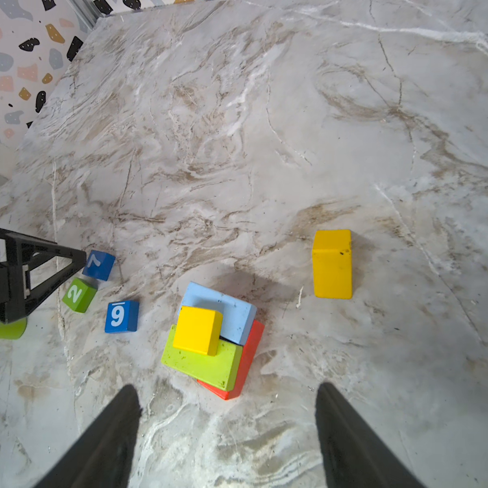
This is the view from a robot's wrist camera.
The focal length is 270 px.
Q: If you read the photo like a line of English text, does the yellow cube located at 332,255 come after or before the middle?
A: after
Q: Annotating this image, I draw a line starting at the yellow cube located at 332,255 and ending at the gripper. Does it head left or right?
A: left
Q: A hand reaching in from which edge of the photo is more likely to knock the blue cube located at 123,310, left or right?
A: left
Q: Seen from the wrist camera, should the robot steer its gripper right or left to approach the green cube located at 80,293?
A: left
